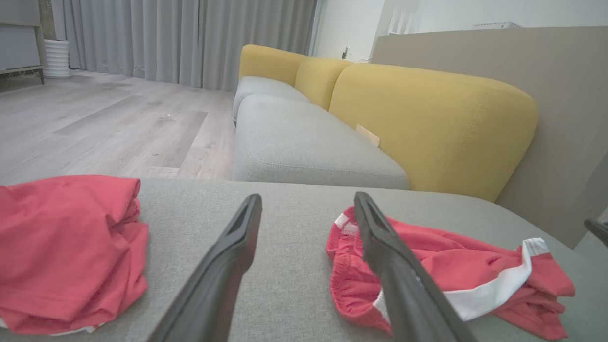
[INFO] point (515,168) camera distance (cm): 78
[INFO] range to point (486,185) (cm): 78
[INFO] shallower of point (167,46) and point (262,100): point (262,100)
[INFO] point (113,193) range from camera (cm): 24
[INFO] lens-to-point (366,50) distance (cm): 191
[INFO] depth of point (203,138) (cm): 164
